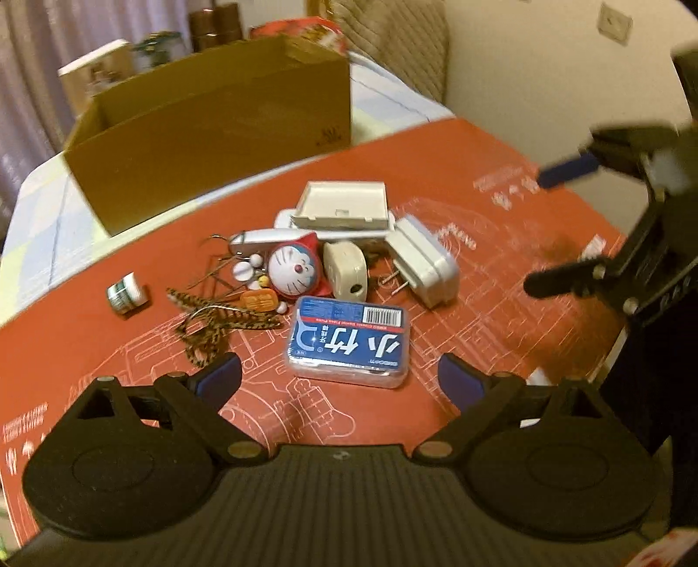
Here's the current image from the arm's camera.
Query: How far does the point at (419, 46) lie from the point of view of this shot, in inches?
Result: Approximately 30 inches.
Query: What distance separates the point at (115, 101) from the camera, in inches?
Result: Approximately 14 inches.
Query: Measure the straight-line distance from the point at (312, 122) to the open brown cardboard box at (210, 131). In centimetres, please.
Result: Approximately 12 centimetres.
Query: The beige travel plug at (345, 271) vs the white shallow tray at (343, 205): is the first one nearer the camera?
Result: Yes.
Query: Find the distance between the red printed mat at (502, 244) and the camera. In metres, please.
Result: Approximately 0.31 metres.
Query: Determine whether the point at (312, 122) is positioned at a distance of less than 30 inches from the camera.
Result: Yes.
